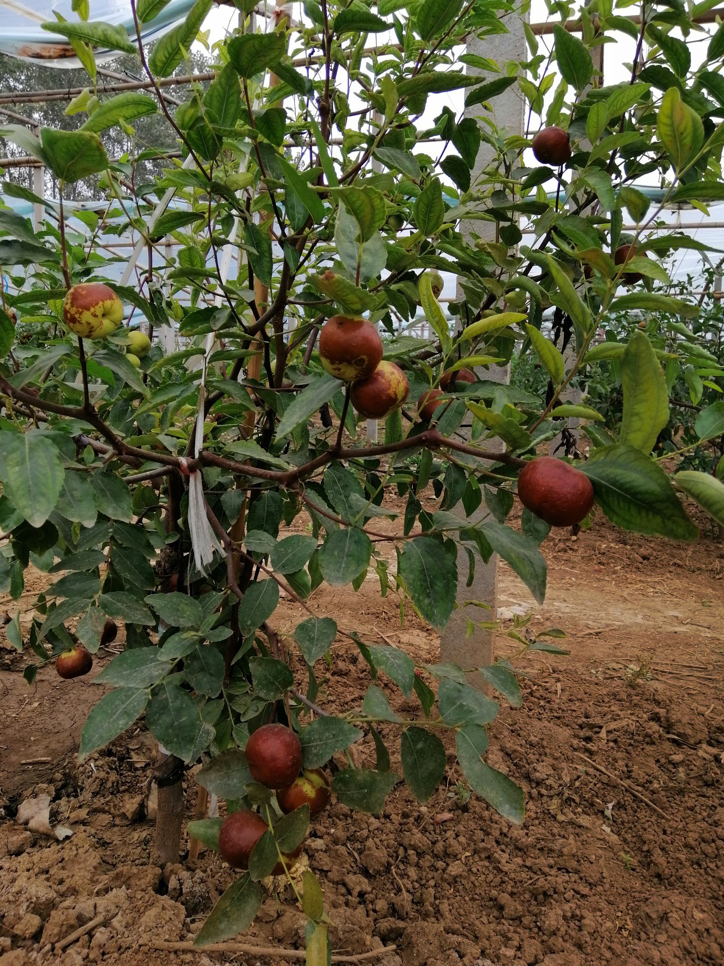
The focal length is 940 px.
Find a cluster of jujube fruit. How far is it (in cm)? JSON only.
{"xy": [287, 789], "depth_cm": 63.8}
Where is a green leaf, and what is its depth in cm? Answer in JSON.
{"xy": [642, 394], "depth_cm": 49.2}
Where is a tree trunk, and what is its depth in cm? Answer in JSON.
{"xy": [168, 808], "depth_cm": 94.6}
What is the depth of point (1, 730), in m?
1.32
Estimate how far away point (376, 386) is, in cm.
52.8
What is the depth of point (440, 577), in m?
0.63
